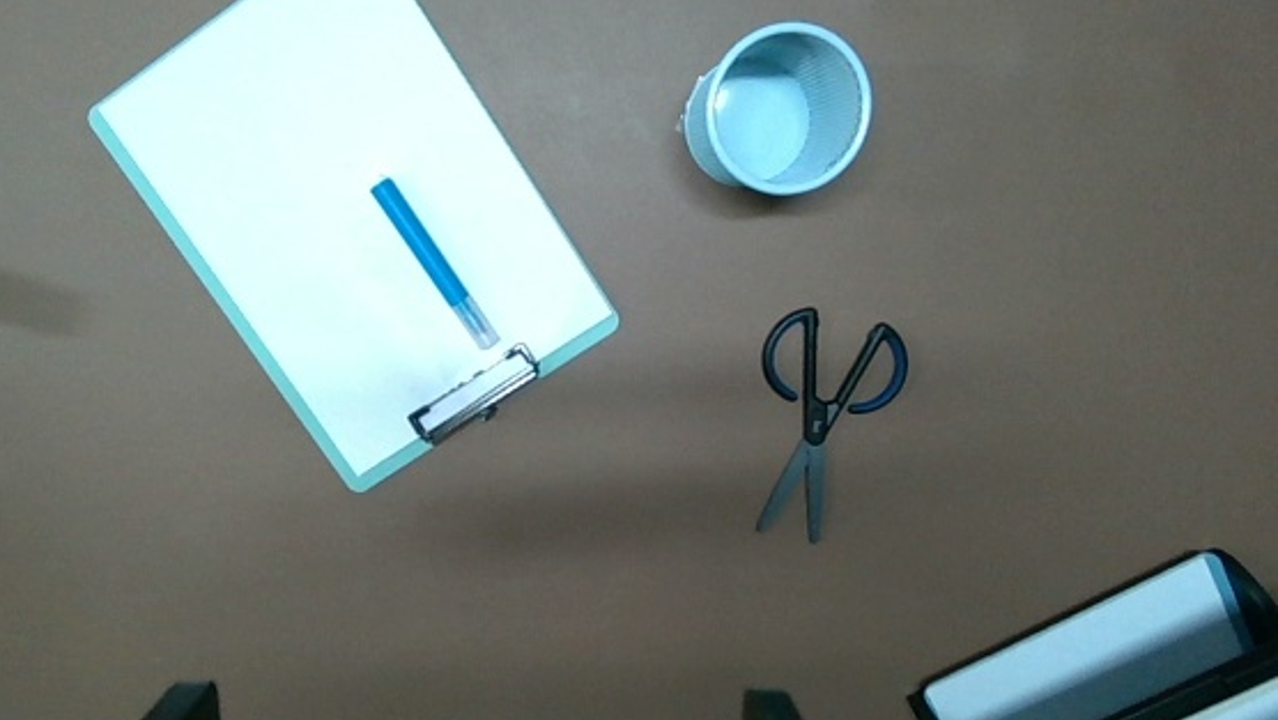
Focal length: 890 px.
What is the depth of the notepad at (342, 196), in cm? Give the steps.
Actual size ≈ 28.2 cm
Edges: (222, 14), (465, 380)
Size in the image = √((465 - 222)² + (380 - 14)²) = 439 px
Depth = focal length × actual size / size in the image = 890 × 28.2 / 439 = 57.2 cm
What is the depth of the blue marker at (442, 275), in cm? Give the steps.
Actual size ≈ 12.8 cm
Edges: (379, 182), (490, 346)
Size in the image = √((490 - 379)² + (346 - 182)²) = 198 px
Depth = focal length × actual size / size in the image = 890 × 12.8 / 198 = 57.5 cm
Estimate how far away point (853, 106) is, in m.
0.489
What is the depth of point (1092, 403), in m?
0.604
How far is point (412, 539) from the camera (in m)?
0.631
